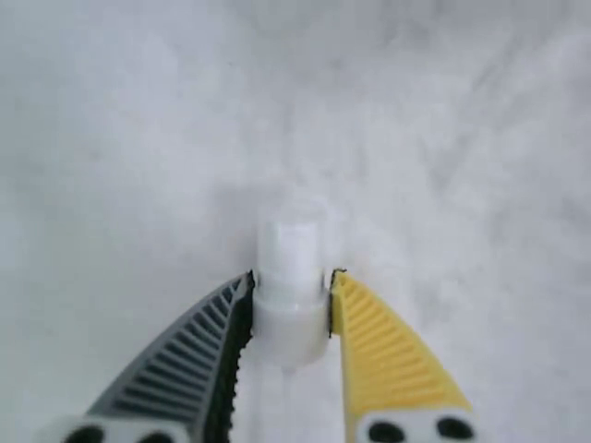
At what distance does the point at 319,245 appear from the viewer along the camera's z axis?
0.122 metres

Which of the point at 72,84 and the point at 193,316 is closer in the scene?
the point at 193,316

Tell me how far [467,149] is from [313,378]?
93 millimetres

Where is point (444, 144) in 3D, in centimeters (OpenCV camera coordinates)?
(4.8, -2.5, 13.5)

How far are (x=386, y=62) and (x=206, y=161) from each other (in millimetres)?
68

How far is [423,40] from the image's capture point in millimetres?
132

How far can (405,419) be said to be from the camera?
79mm

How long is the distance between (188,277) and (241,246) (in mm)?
22

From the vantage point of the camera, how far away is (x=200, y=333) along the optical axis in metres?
0.101

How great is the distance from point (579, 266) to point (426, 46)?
8.6 centimetres

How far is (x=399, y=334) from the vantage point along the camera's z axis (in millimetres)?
102

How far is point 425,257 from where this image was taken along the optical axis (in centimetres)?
13.9

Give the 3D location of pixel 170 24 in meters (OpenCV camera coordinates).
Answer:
(-0.041, -0.066, 0.138)

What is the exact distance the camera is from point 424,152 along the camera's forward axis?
13.6cm

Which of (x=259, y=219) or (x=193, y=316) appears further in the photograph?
(x=259, y=219)

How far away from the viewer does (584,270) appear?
0.135m

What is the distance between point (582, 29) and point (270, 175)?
10.8 centimetres

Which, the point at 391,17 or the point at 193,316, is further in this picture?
the point at 391,17

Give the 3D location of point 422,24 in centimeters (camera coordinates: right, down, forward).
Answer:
(4.0, -6.3, 13.2)

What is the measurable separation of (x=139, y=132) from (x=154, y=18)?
1.48 inches

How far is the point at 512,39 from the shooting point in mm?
130
